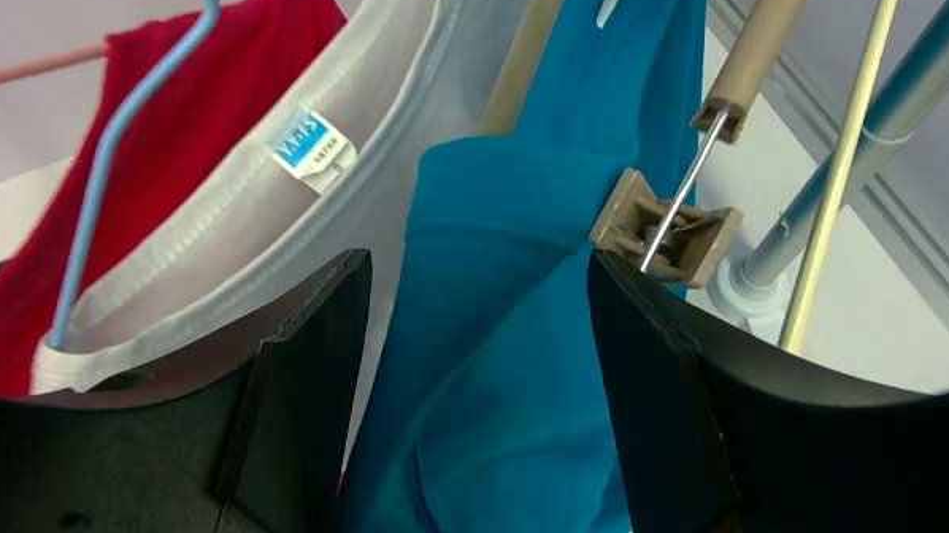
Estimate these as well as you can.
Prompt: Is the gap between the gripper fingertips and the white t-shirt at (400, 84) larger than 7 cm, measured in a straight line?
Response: yes

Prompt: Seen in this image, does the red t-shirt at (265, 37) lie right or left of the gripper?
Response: left

